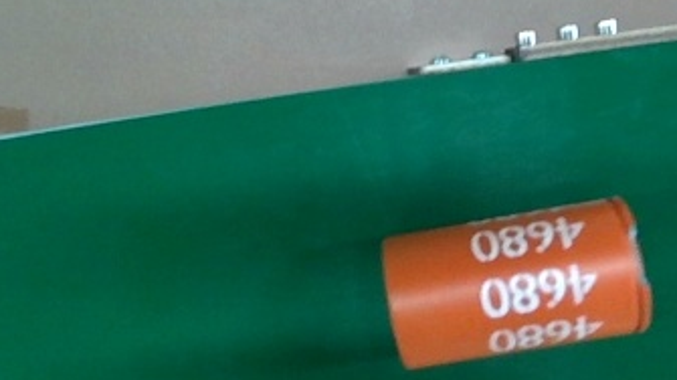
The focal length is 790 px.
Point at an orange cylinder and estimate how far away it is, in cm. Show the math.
Location: (552, 277)
Edge pixels: (388, 305), (641, 262)
Size in the image = √((641 − 388)² + (305 − 262)²) = 257 px
Real size ≈ 8.1 cm
Distance = focal length × real size / size in the image = 790 × 8.1 / 257 = 24.9 cm
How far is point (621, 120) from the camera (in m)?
0.28
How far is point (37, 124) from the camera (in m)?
0.35
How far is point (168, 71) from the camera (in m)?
0.34
